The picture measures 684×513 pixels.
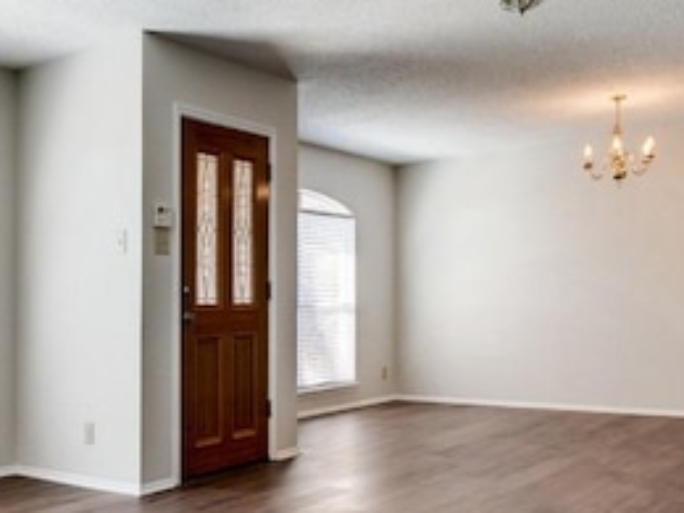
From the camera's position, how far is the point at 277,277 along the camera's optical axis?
581 cm

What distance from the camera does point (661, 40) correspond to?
5422 mm

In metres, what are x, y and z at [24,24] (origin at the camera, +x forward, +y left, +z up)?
(4.54, 1.76, 1.27)

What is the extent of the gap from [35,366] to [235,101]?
2.17 metres

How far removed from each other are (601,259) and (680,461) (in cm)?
302

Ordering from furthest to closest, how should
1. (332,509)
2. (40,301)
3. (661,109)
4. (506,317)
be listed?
(506,317) → (661,109) → (40,301) → (332,509)

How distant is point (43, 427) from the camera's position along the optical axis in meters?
5.01

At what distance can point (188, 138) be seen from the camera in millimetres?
5089

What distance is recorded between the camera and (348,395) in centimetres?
862

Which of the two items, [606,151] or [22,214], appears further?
[606,151]

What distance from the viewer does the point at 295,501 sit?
4417 mm

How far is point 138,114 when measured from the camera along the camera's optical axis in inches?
187

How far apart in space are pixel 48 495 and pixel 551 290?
18.5 feet

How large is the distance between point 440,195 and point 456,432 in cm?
317

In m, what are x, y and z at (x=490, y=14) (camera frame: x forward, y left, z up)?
(4.80, -0.79, 1.31)

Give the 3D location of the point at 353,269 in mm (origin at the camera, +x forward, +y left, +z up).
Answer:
(8842, -96, -169)

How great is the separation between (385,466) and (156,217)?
2.22 m

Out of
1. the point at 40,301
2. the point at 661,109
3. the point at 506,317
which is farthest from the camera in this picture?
the point at 506,317

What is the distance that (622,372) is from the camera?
8.11 meters

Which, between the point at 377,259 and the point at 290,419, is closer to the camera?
the point at 290,419

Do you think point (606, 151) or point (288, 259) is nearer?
point (288, 259)

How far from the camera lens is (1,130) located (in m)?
5.25

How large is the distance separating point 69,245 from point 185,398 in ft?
3.90
